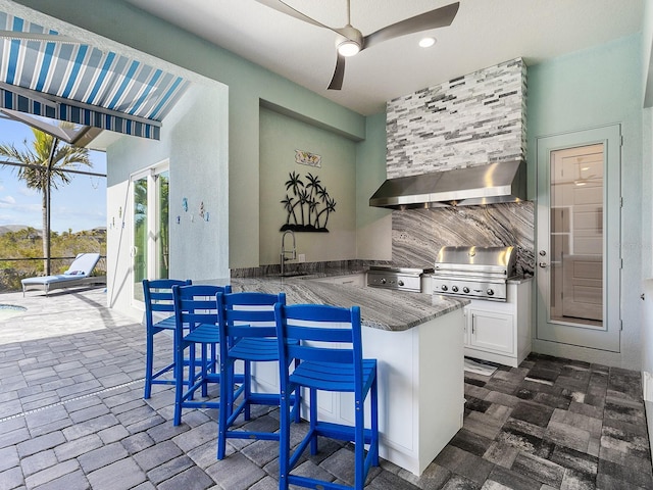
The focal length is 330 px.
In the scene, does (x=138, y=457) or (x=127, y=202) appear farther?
(x=127, y=202)

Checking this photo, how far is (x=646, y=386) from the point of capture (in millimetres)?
1982

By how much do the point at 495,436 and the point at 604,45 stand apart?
12.3ft

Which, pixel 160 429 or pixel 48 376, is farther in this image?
pixel 48 376

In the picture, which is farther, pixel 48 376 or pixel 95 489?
pixel 48 376

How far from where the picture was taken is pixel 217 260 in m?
3.61

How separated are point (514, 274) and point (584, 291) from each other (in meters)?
0.66

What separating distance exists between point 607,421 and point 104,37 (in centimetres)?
454

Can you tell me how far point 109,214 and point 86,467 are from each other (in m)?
6.13

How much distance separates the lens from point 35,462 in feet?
6.10

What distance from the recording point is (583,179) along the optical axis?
3438 mm

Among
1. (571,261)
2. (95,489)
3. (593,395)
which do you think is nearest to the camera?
(95,489)

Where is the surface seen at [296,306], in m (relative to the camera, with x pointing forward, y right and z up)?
(1.53, -0.14, -0.28)

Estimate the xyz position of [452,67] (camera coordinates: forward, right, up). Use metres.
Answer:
(3.74, 1.41, 1.98)

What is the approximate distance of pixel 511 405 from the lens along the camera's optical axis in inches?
98.8

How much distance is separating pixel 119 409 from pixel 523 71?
4884 millimetres

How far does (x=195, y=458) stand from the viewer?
74.3 inches

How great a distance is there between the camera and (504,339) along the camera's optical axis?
333cm

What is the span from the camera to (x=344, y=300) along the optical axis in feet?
7.02

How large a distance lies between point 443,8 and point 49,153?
33.3ft

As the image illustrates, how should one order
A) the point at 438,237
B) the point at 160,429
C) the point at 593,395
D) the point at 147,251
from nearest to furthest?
the point at 160,429 → the point at 593,395 → the point at 438,237 → the point at 147,251

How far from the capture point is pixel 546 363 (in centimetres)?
336

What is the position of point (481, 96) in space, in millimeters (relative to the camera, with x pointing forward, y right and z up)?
(3807, 1759, 1689)
